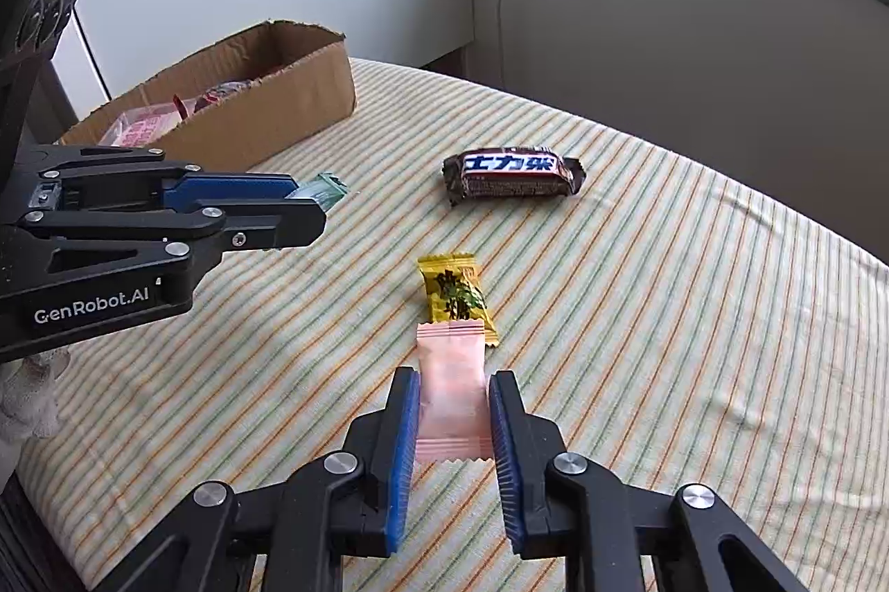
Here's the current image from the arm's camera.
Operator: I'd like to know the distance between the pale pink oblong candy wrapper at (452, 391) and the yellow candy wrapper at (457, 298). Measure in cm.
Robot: 6.8
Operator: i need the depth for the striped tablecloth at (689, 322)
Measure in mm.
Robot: 175
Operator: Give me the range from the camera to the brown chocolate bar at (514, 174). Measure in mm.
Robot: 221
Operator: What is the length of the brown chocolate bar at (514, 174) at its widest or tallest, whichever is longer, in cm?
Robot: 8.2
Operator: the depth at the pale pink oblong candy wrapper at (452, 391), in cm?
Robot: 12.1
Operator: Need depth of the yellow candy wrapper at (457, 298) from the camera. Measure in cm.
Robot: 18.5
